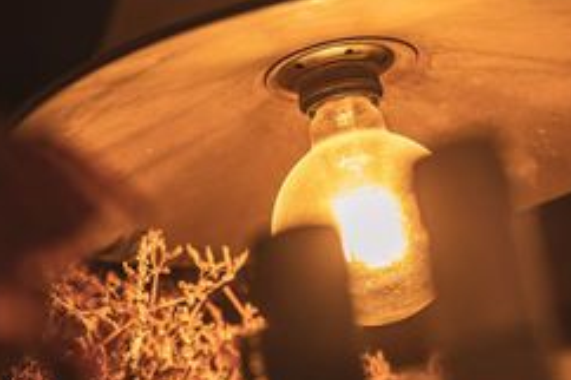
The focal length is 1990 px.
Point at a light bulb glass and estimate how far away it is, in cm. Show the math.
Position in the image: (362, 206)
Endpoints: (329, 100), (402, 317)
Size in the image = sqrt((402 - 329)^2 + (317 - 100)^2) = 229 px
Physical size ≈ 11.0 cm
Depth = focal length * physical size / size in the image = 1990 * 11.0 / 229 = 95.6 cm
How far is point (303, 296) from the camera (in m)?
0.63
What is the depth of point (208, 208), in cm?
110.0
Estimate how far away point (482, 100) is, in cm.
100.5
